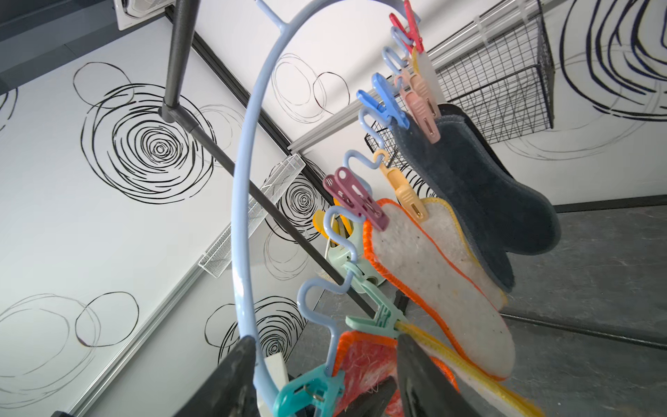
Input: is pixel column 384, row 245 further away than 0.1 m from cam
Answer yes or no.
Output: Yes
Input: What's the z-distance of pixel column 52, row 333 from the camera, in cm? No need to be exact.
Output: 52 cm
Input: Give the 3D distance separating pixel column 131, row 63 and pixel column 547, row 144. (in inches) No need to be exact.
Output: 41 in
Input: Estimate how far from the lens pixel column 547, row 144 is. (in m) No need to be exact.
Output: 0.48 m
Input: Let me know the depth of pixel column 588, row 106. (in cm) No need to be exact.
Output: 41 cm
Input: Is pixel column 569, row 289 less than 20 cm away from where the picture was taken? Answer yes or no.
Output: No
